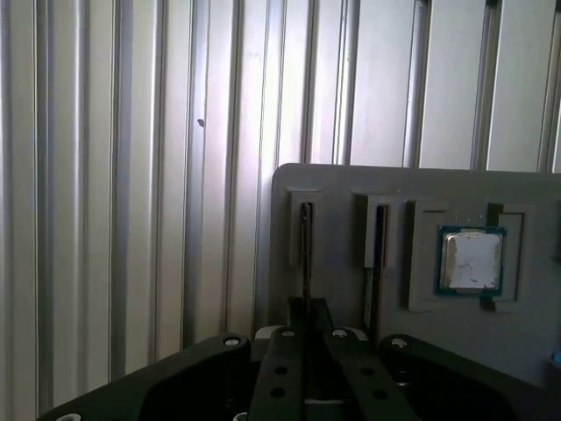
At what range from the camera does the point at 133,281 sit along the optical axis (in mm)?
190

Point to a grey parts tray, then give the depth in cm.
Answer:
(351, 194), 18.1 cm

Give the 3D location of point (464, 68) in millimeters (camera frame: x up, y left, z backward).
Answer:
(80, -100, -188)

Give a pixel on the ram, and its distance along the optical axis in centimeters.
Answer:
[306,241], 17.1 centimeters

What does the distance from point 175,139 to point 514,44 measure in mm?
192

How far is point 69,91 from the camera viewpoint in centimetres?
18.0

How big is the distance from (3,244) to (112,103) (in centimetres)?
9.6

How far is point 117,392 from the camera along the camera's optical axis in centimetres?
8.2

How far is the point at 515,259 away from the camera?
18.1 cm

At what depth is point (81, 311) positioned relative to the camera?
19.0 cm

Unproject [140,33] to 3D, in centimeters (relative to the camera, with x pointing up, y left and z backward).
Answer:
(9.4, 7.3, -17.9)

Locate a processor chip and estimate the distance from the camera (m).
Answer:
(472, 260), 0.177 m

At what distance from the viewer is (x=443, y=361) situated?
104 mm

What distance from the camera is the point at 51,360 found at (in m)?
0.192

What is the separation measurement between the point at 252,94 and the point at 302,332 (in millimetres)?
125

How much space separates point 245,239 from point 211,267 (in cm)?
2.5

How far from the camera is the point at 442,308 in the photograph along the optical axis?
189 mm
